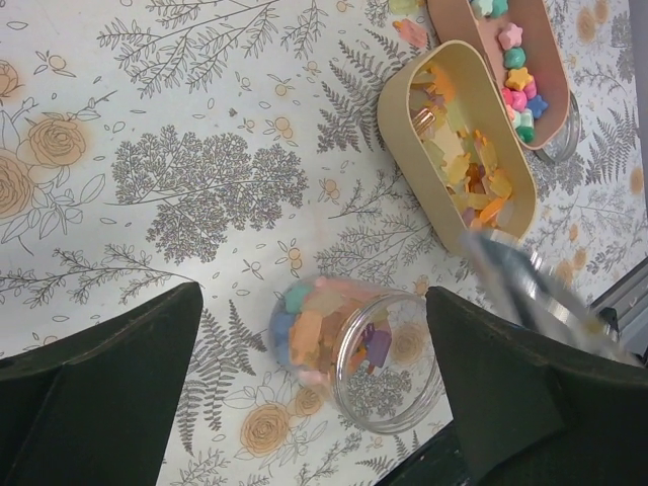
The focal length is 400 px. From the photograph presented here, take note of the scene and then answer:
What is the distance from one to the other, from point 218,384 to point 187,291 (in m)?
0.166

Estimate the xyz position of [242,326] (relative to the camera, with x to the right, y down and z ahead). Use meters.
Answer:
(-0.053, 0.057, 0.285)

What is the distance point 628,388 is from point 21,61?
28.3 centimetres

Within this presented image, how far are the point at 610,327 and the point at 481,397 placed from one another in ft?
1.910

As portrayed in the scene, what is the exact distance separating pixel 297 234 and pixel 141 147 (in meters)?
0.122

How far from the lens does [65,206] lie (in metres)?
0.226

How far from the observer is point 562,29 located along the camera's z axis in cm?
45.0

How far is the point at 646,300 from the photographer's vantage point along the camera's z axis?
609 millimetres

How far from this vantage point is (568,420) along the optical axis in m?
0.067

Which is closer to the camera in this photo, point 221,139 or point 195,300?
point 195,300

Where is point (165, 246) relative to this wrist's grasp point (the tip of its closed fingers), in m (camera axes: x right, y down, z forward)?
(-0.096, -0.018, 0.106)

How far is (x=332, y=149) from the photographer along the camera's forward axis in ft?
1.021

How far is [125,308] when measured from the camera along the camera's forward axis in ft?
0.807

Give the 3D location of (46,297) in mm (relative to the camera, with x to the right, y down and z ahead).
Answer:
(-155, 29, 225)

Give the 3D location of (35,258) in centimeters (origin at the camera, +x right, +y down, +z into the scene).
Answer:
(-15.8, 0.7, 22.1)

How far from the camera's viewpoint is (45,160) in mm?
220

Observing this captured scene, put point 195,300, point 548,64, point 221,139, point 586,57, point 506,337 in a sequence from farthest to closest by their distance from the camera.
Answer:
1. point 586,57
2. point 548,64
3. point 221,139
4. point 195,300
5. point 506,337

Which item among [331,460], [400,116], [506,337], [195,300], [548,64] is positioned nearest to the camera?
[506,337]

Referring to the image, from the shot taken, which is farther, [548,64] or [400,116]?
[548,64]

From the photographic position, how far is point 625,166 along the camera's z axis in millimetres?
547

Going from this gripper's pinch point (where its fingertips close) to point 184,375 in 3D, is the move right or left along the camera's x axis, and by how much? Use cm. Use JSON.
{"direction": "left", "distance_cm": 4.3}

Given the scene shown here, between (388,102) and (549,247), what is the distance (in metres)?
0.297

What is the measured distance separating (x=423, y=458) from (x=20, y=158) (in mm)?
412

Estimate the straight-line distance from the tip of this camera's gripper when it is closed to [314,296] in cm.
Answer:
12.6

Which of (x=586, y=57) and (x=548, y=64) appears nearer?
(x=548, y=64)

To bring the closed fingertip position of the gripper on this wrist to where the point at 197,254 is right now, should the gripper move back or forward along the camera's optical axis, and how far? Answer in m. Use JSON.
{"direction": "forward", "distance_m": 0.117}

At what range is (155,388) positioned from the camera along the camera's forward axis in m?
0.111
